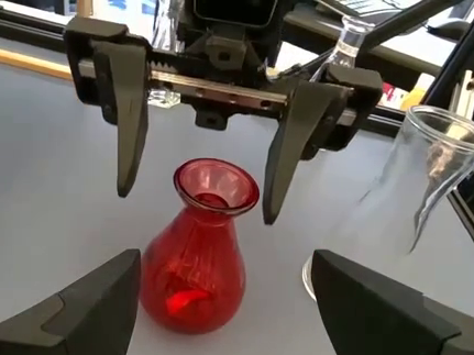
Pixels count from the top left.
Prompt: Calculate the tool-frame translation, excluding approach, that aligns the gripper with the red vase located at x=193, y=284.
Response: Left 10 mm, down 48 mm

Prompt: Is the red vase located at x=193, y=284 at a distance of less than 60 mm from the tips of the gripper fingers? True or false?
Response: False

